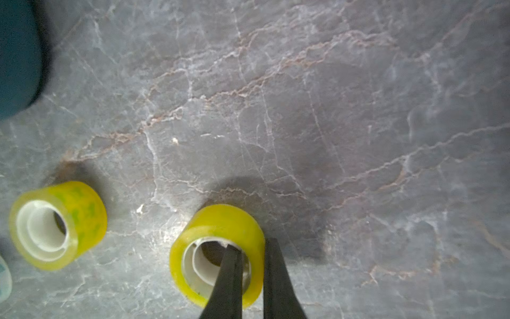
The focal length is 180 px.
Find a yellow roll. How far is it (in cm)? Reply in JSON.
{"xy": [71, 231], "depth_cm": 9.9}
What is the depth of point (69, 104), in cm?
10.8
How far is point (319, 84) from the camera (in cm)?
8.9
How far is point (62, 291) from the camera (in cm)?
12.9
